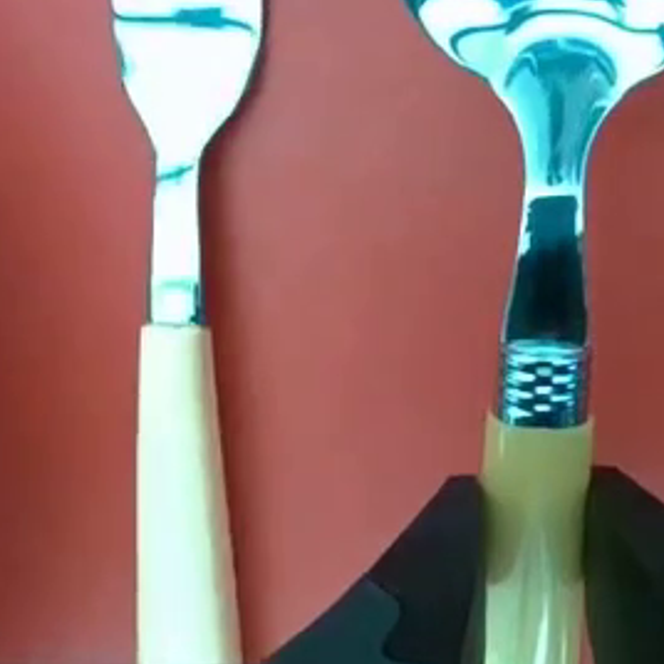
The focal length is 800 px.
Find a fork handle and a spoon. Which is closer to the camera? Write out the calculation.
Fork handle: at (187, 633), depth ≈ 12.8 cm
Spoon: at (568, 3), depth ≈ 9.0 cm
Compare the depths: 9.0 < 12.8
Closer to the camera: spoon
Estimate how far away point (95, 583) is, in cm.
14.8
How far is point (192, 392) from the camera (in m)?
0.122
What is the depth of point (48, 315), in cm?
13.4
